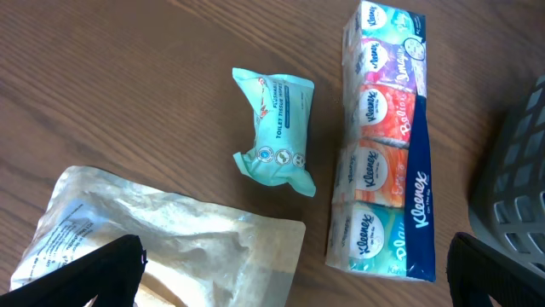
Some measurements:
The distance from the camera to point column 357, row 276 is 25.2 centimeters.
The camera's distance to point column 461, row 275 comes out to 8.5 centimeters.
Looking at point column 323, row 239 and point column 375, row 180, the camera sits closer to point column 375, row 180.
